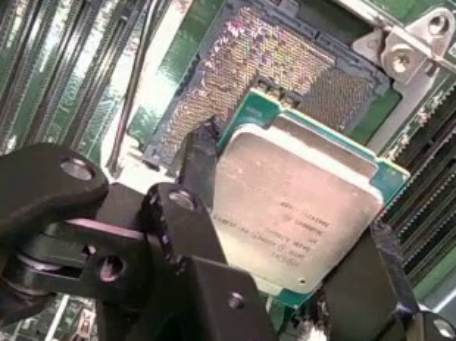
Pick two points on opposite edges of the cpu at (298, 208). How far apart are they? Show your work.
Actual size ≈ 4.2 cm
Opposite edges: (218, 160), (355, 243)
Size in the image = √((355 - 218)² + (243 - 160)²) = 160 px
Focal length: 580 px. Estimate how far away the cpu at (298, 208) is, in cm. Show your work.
Depth = focal length · actual size / size in the image = 580 · 4.2 / 160 = 15.2 cm
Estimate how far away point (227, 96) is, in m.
0.168
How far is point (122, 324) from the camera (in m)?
0.110
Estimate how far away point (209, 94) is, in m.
0.168
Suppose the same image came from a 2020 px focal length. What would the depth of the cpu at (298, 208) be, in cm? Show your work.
Depth = focal length · actual size / size in the image = 2020 · 4.2 / 160 = 53.0 cm
